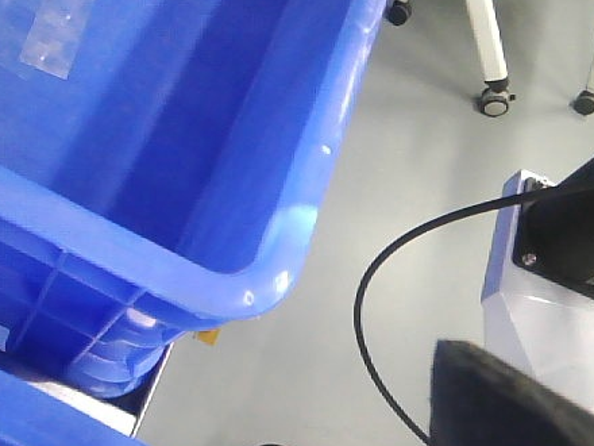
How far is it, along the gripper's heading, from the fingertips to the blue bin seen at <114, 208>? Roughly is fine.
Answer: 26cm
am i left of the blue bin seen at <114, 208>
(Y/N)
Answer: N
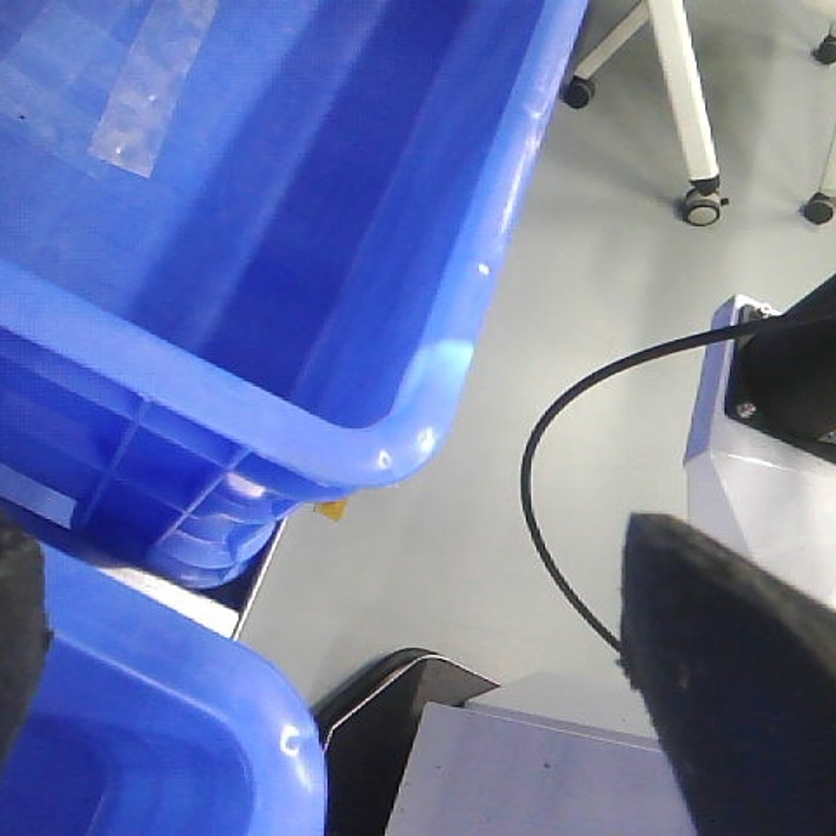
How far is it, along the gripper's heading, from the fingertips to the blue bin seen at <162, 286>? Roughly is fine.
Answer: 27cm
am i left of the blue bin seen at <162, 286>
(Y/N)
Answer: N
